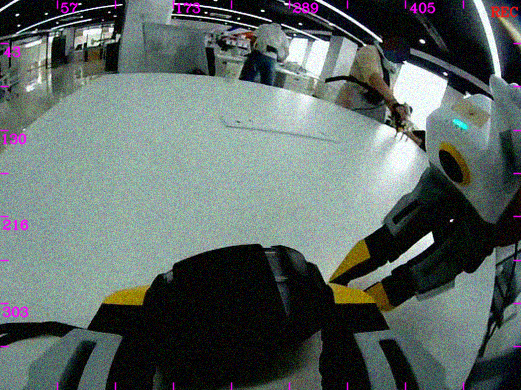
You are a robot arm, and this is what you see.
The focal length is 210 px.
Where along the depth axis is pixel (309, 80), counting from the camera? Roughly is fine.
around 375 cm
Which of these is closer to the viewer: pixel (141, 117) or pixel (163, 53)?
pixel (141, 117)
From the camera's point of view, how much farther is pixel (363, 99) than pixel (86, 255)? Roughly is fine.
around 114 cm
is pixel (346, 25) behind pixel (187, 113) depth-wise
yep
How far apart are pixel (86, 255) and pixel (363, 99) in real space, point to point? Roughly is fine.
around 163 cm
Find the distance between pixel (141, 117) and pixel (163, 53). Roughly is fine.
around 82 cm
